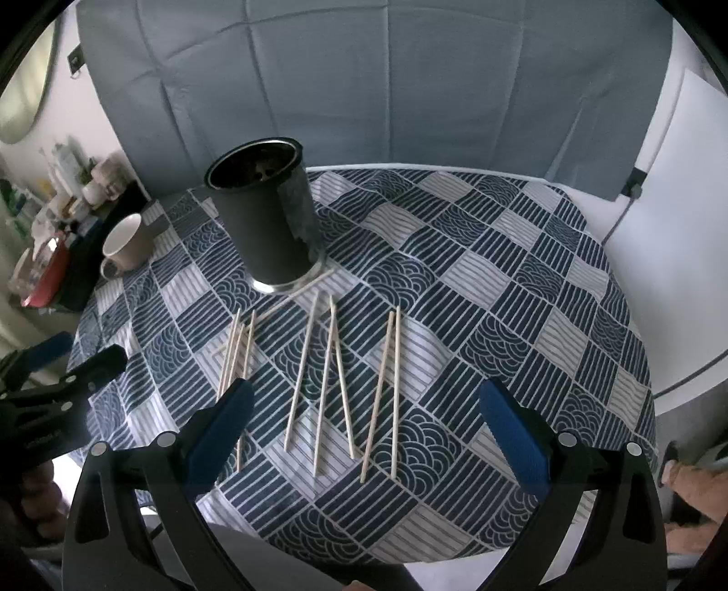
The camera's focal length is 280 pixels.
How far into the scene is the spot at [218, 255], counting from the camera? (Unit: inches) 15.7 inches.
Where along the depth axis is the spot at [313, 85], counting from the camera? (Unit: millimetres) 349 millimetres.
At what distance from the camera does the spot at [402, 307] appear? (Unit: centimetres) 34.0 centimetres.
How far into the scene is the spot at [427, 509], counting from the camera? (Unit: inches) 8.5 inches.
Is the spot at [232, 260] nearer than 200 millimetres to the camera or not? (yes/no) No.
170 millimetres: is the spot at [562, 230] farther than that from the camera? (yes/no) Yes.
